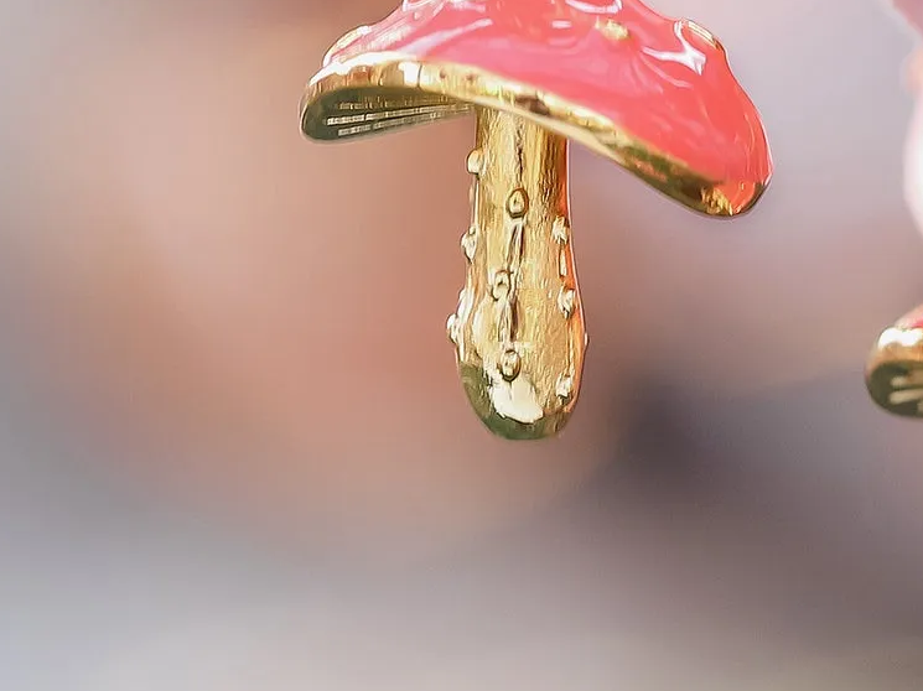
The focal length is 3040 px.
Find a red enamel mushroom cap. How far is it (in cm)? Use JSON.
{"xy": [551, 67], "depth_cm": 8.1}
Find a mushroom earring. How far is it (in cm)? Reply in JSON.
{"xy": [548, 11], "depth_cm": 8.3}
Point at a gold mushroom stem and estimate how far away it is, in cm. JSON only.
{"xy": [518, 282], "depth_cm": 8.5}
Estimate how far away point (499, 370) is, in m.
0.084
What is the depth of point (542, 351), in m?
0.084
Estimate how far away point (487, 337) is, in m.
0.084
